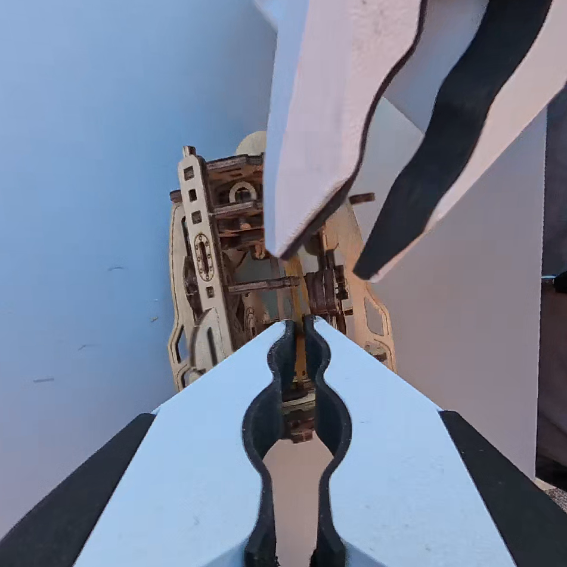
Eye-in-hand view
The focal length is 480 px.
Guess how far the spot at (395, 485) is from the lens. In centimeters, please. 7.4
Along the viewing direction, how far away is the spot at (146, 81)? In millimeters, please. 210
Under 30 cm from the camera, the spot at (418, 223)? yes
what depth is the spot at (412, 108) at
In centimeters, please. 24.0
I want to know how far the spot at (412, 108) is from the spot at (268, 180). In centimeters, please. 15.5
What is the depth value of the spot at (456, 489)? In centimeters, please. 7.3
